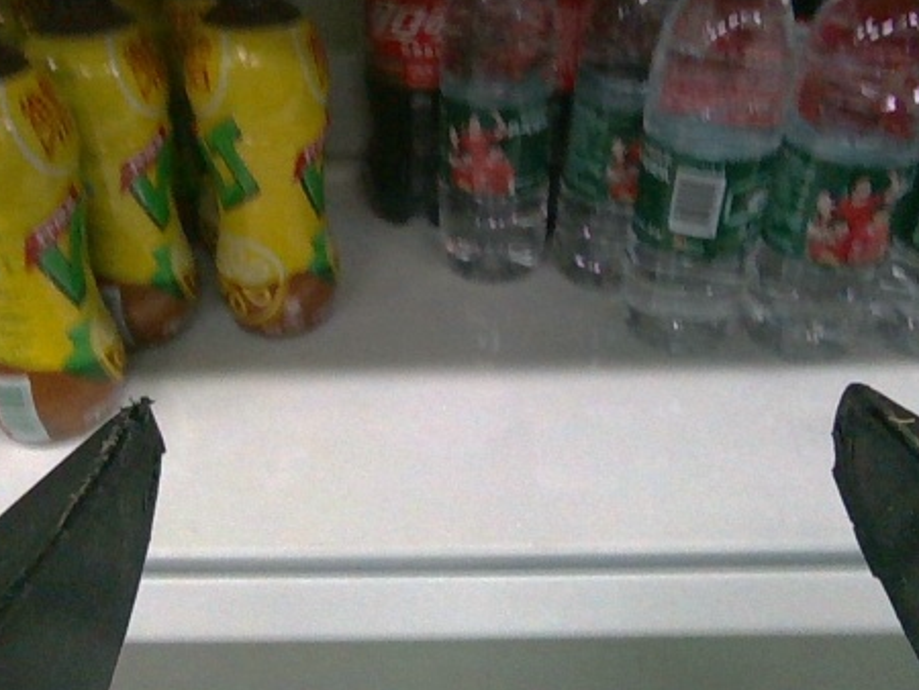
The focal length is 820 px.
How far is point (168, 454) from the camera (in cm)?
37.2
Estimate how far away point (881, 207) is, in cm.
37.5
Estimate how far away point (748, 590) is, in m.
0.328
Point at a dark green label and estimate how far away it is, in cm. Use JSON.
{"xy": [699, 209], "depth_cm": 39.0}
